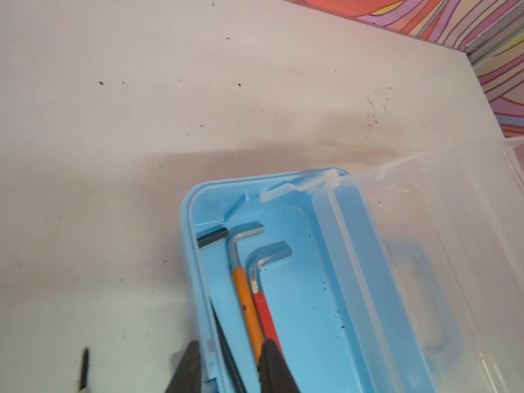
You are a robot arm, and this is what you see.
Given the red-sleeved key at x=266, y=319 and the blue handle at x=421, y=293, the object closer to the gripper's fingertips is the red-sleeved key.
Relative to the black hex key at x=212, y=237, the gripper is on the right.
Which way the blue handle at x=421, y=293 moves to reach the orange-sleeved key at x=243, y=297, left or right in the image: left.
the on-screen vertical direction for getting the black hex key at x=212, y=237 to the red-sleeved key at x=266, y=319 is down
